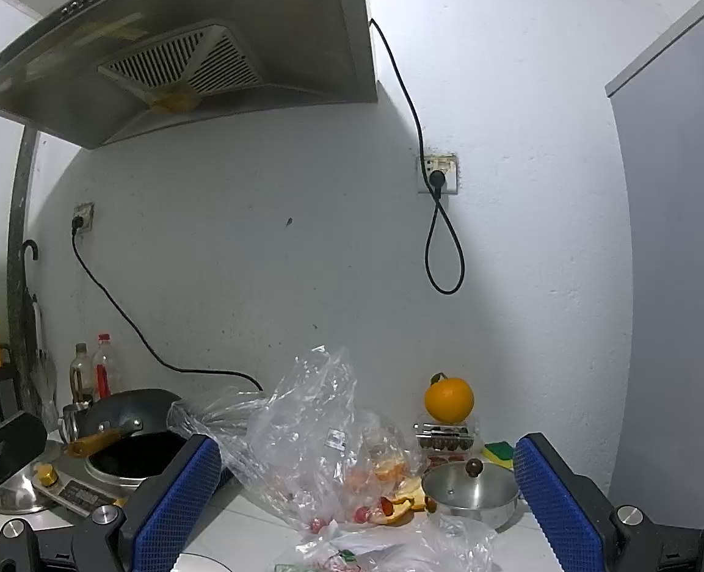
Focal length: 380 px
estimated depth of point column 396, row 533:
38.6 centimetres.
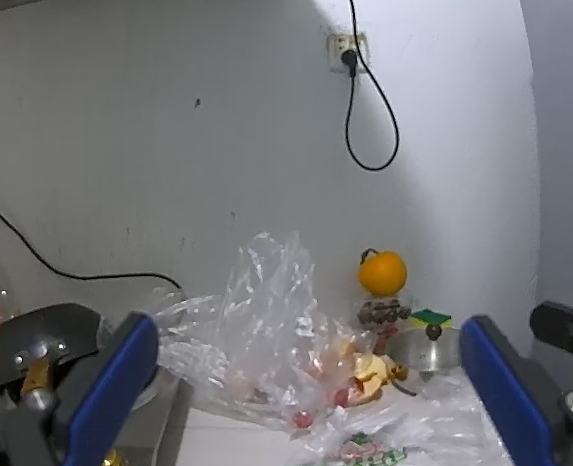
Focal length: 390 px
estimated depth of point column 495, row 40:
85.4 centimetres.
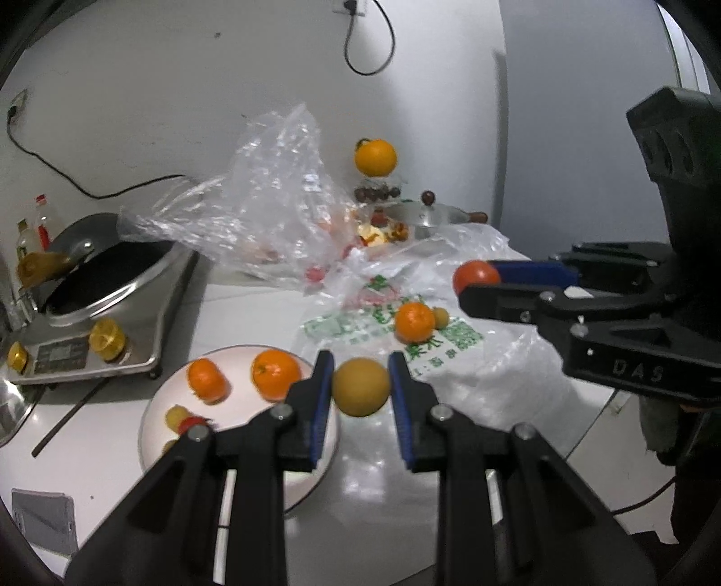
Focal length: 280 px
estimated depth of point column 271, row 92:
49.5 centimetres.
